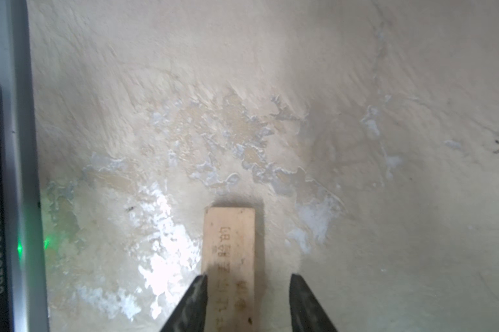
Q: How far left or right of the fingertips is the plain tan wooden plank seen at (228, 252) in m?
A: 0.009 to the left
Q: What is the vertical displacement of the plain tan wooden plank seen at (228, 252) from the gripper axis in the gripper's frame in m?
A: 0.008 up
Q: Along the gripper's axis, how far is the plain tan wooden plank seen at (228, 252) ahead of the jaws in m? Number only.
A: 0.013
